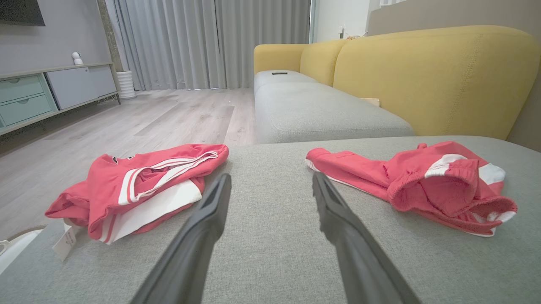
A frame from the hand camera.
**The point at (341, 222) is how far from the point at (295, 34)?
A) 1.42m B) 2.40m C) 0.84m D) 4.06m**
D

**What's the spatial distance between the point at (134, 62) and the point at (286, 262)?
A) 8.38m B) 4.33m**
B

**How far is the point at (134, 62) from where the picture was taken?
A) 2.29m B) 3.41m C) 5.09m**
B

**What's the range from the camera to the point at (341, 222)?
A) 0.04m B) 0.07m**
B

